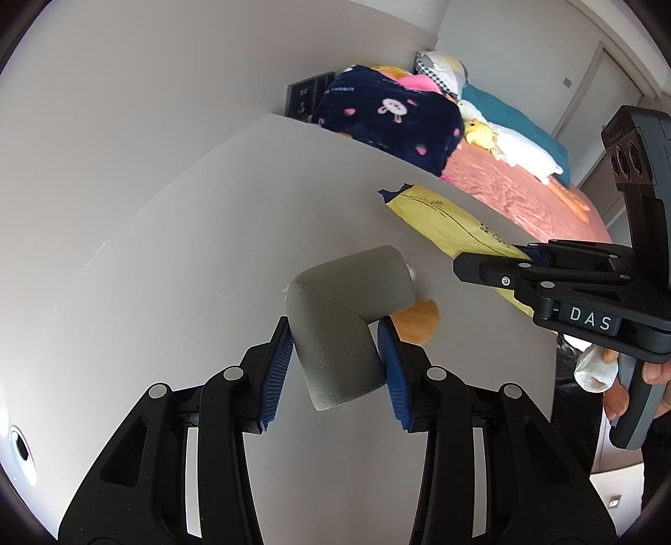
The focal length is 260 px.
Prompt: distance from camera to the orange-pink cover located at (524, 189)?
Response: Approx. 97.6 centimetres.

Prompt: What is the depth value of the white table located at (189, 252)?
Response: Approx. 19.5 centimetres.

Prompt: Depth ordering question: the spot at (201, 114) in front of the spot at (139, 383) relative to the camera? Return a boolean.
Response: False

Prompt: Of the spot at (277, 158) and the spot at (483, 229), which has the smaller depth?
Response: The spot at (483, 229).

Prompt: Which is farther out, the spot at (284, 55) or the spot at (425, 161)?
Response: The spot at (425, 161).

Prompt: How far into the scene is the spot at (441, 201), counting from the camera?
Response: Approx. 14.9 centimetres.

